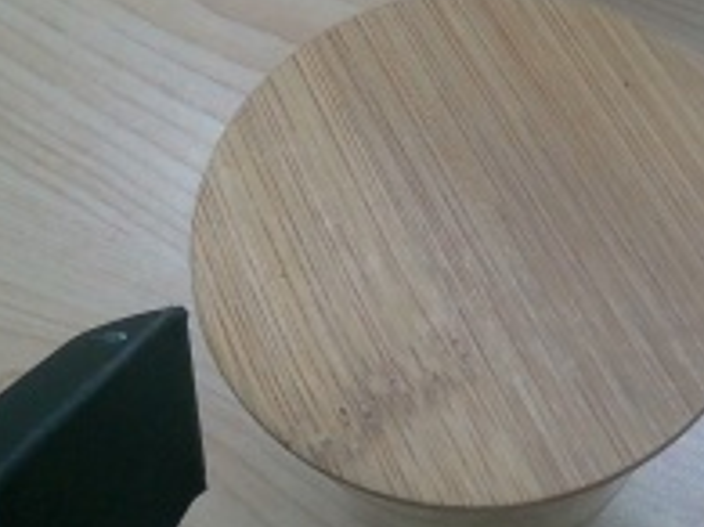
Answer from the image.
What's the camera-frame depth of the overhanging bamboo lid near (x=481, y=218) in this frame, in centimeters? 9.9
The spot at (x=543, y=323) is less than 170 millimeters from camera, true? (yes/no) yes
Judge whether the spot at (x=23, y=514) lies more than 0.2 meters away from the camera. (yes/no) no
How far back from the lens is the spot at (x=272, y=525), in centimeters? 19.3
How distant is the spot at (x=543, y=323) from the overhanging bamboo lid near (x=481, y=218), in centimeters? 1.6
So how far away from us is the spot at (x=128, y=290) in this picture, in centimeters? 22.5
